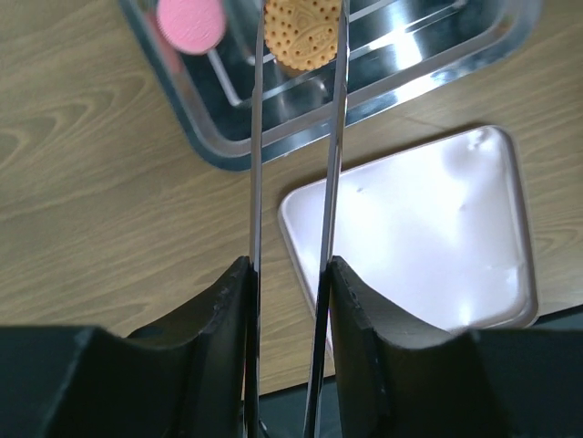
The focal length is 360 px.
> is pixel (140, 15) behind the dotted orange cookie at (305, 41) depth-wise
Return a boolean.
True
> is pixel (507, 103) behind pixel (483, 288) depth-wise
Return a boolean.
False
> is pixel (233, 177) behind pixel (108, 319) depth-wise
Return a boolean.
False
